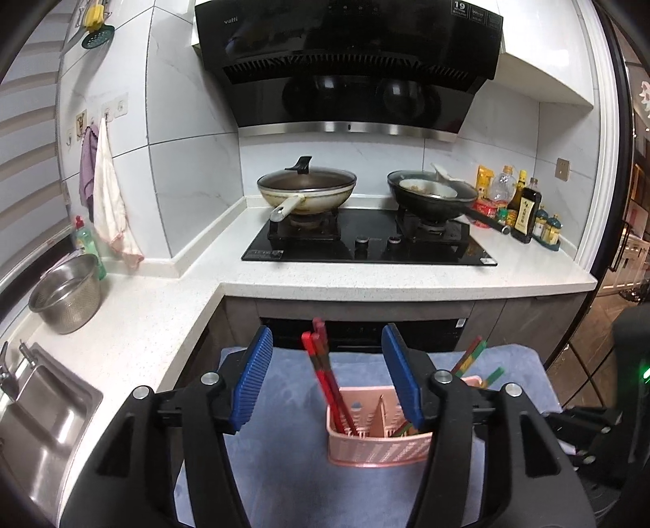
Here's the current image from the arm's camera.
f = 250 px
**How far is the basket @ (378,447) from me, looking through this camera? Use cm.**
21.7 cm

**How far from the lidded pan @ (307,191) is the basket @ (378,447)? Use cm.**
61.0 cm

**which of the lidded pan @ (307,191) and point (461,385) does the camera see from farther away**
the lidded pan @ (307,191)

